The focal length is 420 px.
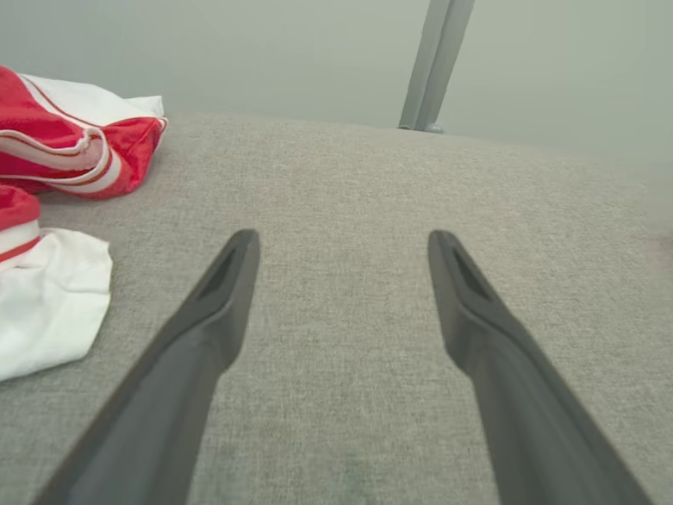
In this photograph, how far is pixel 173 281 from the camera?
203 mm

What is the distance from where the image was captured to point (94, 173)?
223mm

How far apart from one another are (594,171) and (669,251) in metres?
0.13

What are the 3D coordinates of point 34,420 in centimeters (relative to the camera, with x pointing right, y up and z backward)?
(-10.7, -6.0, -14.9)

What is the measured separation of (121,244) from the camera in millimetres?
216

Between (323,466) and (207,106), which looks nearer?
(323,466)

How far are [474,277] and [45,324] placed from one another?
0.545 feet

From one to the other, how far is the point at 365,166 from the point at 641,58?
0.71 metres

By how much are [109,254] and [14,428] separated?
0.09 meters

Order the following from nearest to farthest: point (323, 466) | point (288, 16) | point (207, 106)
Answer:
point (323, 466) < point (288, 16) < point (207, 106)

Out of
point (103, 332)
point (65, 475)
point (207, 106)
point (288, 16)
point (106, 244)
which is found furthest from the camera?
point (207, 106)

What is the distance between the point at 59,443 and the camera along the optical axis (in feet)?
0.48

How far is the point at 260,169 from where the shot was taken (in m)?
0.29

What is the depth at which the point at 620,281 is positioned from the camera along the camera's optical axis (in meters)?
0.26

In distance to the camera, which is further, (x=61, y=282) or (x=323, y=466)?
(x=61, y=282)

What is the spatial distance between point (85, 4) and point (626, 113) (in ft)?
3.10

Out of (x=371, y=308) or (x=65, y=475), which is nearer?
(x=65, y=475)

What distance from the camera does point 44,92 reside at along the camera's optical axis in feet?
0.87

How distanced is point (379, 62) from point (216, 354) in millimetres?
676

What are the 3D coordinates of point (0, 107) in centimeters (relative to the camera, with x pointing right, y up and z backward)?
(-20.0, 8.6, -23.6)

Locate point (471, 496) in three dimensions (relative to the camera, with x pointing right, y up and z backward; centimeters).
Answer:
(4.9, -8.8, -15.6)

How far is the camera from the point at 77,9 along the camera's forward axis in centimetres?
56.5

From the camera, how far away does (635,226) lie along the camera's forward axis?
0.31 m
